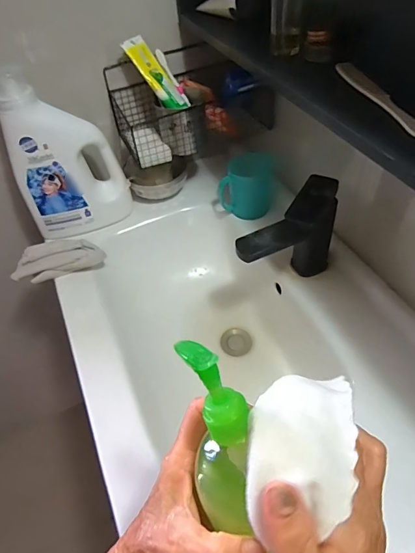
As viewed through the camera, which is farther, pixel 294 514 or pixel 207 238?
pixel 207 238

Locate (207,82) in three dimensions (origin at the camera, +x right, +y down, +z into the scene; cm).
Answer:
(0.1, -42.1, 85.8)

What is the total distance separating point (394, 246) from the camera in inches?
25.30

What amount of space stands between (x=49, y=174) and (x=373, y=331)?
23.35 inches

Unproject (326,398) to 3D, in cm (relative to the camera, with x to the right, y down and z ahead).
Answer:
(7.3, 7.5, 24.3)

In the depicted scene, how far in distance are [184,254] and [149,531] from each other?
0.588 m

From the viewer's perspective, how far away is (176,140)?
2.319 feet

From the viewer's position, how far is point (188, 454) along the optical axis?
0.876ft

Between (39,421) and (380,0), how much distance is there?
1.438m

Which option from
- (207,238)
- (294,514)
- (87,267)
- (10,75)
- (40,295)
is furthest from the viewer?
(40,295)

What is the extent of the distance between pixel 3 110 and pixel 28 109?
36 mm

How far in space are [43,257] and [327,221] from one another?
0.482 m

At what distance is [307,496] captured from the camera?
0.202 m

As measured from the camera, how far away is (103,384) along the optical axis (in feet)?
1.832

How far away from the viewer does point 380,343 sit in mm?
600

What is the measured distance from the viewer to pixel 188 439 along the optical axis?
27.1 cm

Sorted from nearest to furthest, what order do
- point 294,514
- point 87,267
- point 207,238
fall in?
point 294,514 < point 87,267 < point 207,238

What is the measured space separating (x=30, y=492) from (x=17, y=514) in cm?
8.0

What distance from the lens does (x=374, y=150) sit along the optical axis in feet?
1.234

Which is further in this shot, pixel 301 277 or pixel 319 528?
pixel 301 277

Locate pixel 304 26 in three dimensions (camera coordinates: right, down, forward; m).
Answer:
(0.127, -0.326, 0.516)

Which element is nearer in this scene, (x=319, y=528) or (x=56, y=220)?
(x=319, y=528)

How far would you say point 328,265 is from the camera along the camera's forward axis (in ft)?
2.218
